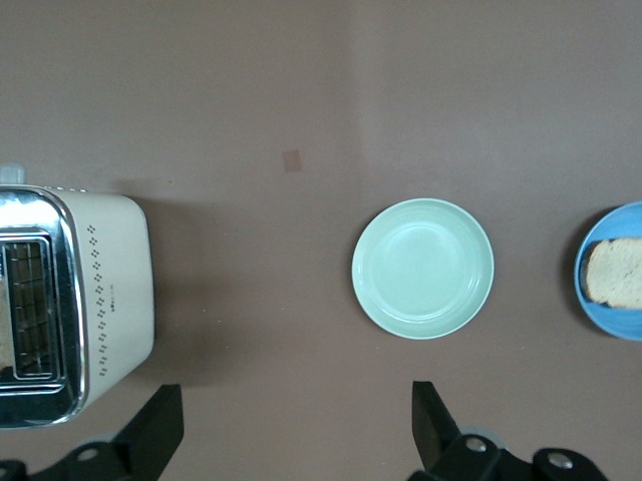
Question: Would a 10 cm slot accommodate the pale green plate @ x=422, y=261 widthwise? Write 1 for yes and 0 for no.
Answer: 0

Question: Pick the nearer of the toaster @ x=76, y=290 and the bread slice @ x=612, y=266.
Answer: toaster

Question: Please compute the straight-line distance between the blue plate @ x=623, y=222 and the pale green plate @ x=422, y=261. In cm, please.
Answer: 29.1

